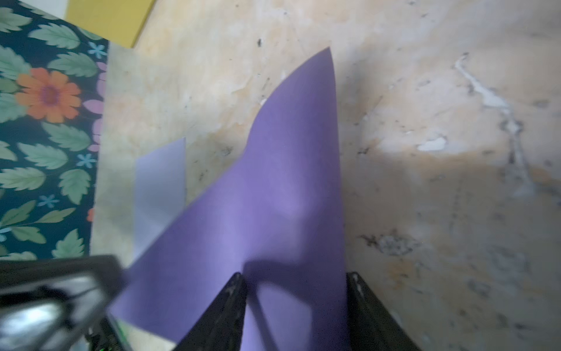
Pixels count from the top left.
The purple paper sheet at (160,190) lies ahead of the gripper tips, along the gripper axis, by 14cm.
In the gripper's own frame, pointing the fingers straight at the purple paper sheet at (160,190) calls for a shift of 16cm left and 4cm down.
